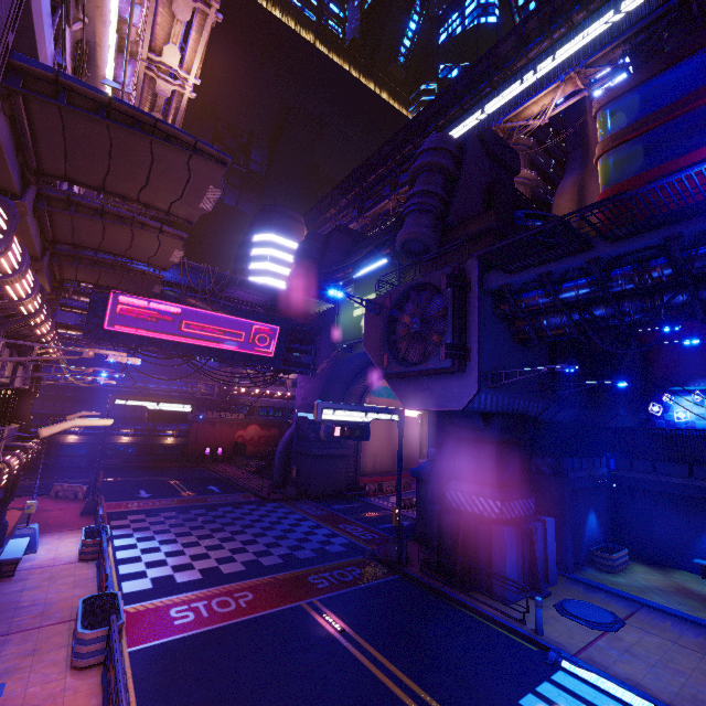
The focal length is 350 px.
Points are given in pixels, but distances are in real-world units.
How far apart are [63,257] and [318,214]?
198ft

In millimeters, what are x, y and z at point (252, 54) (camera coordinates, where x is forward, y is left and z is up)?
(65812, 18818, 55632)

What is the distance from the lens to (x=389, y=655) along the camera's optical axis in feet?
33.9

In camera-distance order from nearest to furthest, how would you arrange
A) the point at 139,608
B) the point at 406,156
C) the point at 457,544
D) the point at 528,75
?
the point at 139,608 → the point at 457,544 → the point at 528,75 → the point at 406,156

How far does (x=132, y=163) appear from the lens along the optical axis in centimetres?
917

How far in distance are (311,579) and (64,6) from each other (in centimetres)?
1939

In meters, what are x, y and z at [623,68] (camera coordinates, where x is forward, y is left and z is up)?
(32.09, -24.62, 25.83)

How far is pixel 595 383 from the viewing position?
14758mm

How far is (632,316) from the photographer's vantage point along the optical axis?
12.2 metres

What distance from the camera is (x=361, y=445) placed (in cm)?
3428

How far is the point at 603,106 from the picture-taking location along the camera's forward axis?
31969mm

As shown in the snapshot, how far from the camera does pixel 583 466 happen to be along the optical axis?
18938 millimetres

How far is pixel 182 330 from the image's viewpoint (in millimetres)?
26234

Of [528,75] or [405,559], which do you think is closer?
[405,559]

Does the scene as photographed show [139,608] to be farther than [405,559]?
No

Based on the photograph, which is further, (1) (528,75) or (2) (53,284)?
(1) (528,75)

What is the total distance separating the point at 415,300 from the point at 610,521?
56.7 feet

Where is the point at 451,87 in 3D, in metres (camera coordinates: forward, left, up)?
(42.59, -11.91, 32.01)

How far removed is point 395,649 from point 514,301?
12.6 metres

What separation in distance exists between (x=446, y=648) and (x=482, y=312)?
11.5 meters

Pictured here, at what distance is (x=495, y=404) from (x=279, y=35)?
281 ft

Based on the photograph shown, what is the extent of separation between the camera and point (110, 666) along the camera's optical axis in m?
8.93

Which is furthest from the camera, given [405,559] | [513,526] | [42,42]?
[405,559]
